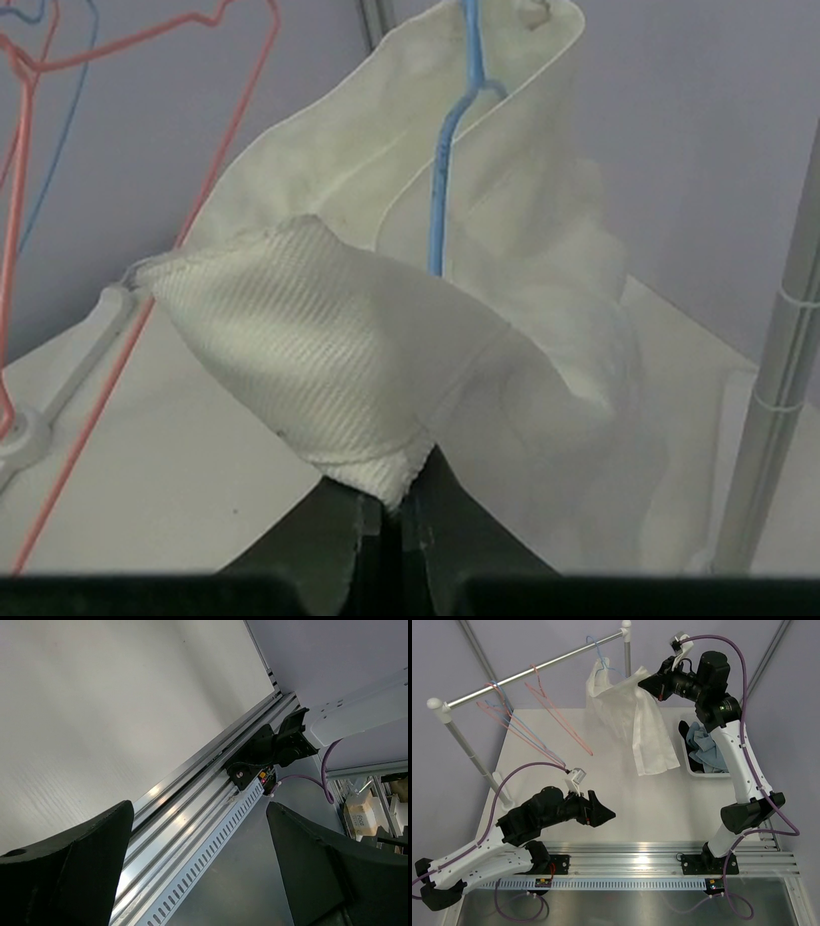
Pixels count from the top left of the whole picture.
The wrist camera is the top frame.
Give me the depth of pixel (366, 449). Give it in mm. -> 113 mm
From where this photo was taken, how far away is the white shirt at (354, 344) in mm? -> 109 mm
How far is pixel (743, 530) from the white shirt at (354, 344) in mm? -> 441 mm
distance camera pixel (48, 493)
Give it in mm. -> 712 mm
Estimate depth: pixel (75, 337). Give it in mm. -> 813 mm
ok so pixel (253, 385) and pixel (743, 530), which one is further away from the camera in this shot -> pixel (743, 530)
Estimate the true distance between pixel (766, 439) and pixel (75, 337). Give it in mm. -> 675 mm
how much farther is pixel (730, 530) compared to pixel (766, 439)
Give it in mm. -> 89 mm
